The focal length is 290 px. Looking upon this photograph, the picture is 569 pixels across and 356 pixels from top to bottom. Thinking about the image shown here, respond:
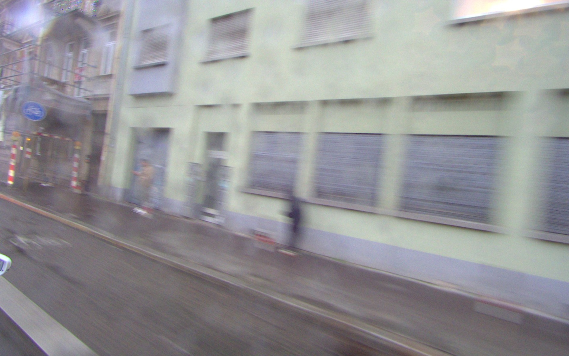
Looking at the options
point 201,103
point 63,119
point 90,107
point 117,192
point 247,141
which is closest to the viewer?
point 247,141

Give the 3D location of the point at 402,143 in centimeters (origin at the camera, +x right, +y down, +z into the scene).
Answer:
(245, -85, 614)

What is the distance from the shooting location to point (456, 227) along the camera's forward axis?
17.8 feet

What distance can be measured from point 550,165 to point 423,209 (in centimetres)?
210

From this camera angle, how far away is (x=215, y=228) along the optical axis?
8.27m

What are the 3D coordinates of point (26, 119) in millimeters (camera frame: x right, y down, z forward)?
(-8131, -2012, 9161)

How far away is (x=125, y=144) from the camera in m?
11.2

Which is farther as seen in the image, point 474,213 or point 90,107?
point 90,107

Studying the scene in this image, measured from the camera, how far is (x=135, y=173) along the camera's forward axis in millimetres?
9370

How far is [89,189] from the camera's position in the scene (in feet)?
42.8

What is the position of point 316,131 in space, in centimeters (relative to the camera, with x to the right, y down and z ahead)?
(74, -128, 716)

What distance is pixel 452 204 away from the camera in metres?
5.69

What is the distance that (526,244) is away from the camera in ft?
16.1

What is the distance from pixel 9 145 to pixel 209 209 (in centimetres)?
837

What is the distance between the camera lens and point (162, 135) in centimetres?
1048

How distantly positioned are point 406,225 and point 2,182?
1392 cm

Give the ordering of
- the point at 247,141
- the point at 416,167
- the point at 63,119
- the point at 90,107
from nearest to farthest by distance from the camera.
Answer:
the point at 416,167 < the point at 247,141 < the point at 63,119 < the point at 90,107

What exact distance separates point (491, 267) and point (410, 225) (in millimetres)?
1444

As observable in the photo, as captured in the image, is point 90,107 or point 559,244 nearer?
point 559,244

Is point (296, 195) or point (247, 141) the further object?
point (247, 141)

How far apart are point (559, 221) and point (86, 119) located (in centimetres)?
1565

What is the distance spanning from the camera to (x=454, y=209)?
5.69 meters

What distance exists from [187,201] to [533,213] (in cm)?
847
